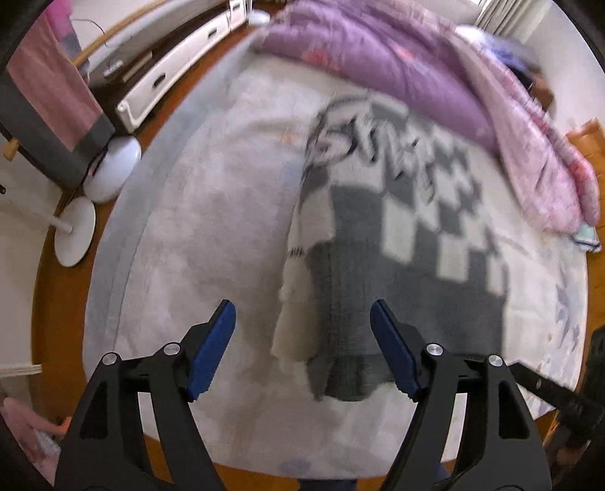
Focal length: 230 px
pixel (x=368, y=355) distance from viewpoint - 16.2 cm
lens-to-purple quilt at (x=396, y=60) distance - 43.9 cm
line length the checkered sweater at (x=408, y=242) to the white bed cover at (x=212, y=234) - 26.9 cm
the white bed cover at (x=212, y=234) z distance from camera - 33.1 cm
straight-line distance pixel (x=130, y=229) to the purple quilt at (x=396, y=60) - 72.8 cm
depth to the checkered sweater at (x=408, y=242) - 18.7 cm
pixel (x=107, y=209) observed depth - 88.3 cm
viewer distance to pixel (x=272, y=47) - 45.4 cm
